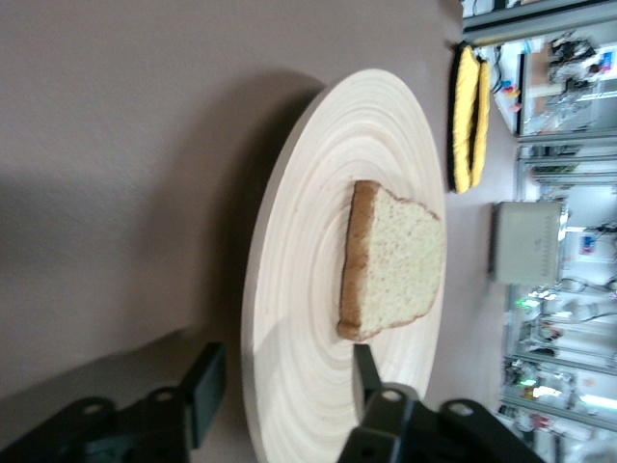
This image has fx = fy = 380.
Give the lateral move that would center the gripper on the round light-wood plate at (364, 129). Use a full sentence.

The left-right offset of the round light-wood plate at (364, 129) with respect to the end effector is 4.9 cm to the right.

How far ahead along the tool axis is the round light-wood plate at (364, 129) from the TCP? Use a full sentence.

The remaining forward travel before the fingers are even with the round light-wood plate at (364, 129) is 11.7 cm.

